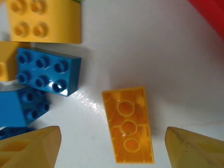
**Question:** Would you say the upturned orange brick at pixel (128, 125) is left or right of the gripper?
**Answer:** Right

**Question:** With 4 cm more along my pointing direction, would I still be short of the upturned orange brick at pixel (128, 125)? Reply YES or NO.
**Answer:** NO

